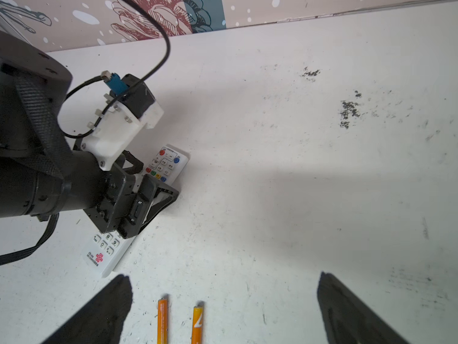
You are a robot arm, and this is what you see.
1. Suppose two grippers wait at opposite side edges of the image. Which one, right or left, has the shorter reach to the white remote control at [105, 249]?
Left.
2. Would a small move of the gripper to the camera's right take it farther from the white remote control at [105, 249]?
Yes.
